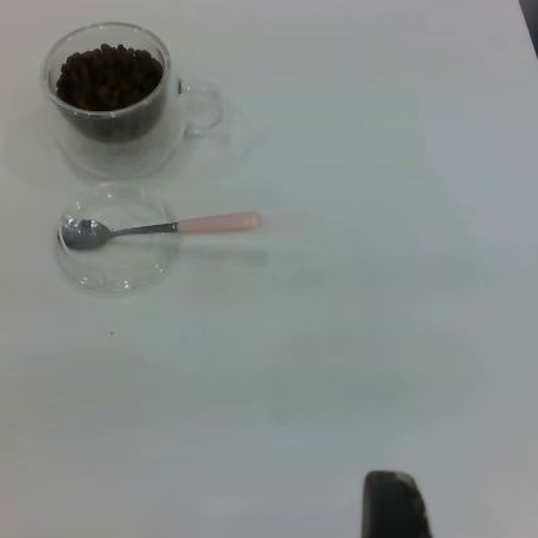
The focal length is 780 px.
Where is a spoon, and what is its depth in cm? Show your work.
Position in the image: (81, 233)
Endpoints: (61, 235), (253, 227)
Size in pixels = √((253 - 61)² + (235 - 227)²) = 192 px
True size ≈ 13.6 cm
Distance = focal length · true size / size in pixels = 780 · 13.6 / 192 = 55.2 cm
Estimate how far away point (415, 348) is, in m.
0.510
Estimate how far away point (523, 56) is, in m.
0.635
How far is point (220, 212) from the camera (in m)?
0.564
